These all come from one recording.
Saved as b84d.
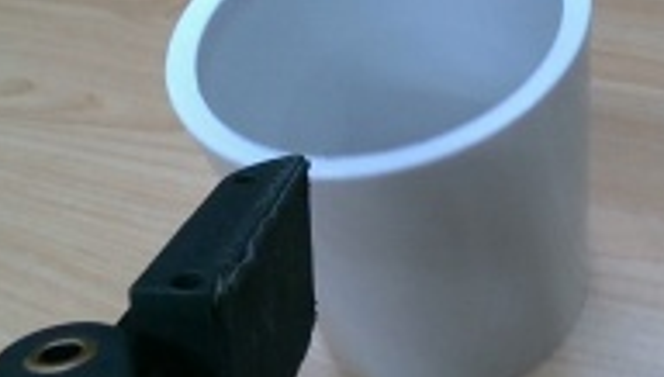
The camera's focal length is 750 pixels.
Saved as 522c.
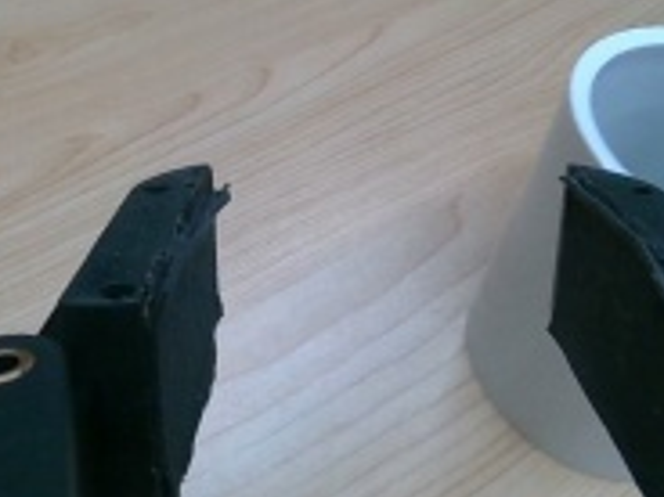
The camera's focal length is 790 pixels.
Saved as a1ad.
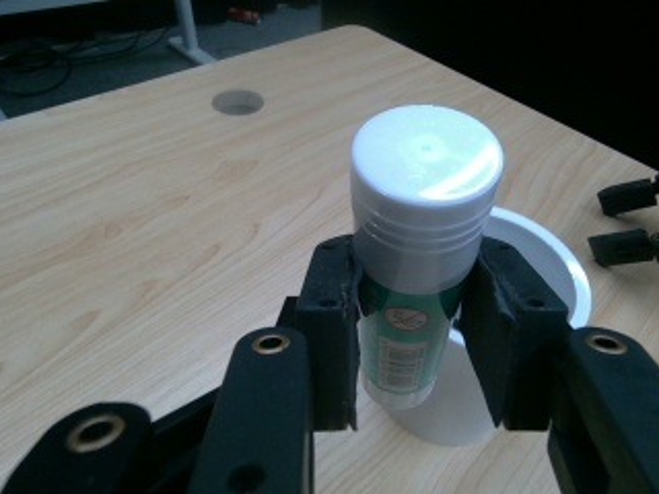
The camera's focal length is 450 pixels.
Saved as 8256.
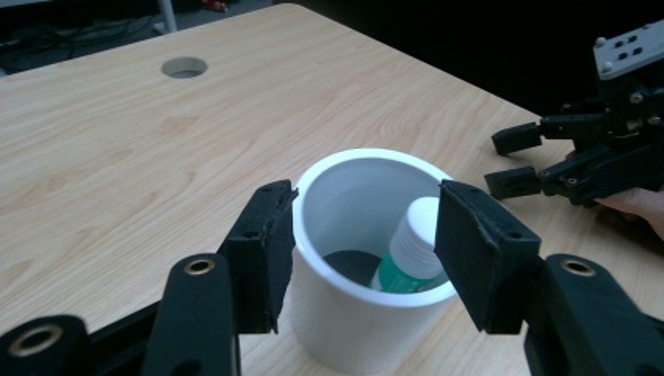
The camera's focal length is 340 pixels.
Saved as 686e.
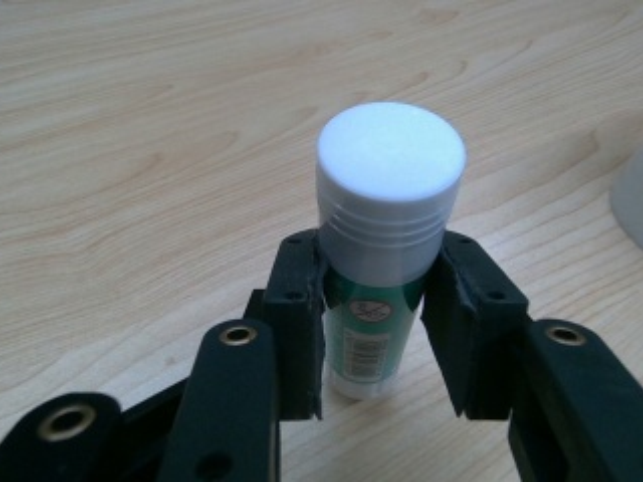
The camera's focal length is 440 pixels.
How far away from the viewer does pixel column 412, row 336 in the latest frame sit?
About 17 centimeters
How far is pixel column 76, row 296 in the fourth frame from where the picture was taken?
About 20 centimeters
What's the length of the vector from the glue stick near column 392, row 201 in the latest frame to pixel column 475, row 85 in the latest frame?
About 25 centimeters
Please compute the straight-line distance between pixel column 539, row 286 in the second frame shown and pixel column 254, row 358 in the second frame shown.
About 9 centimeters
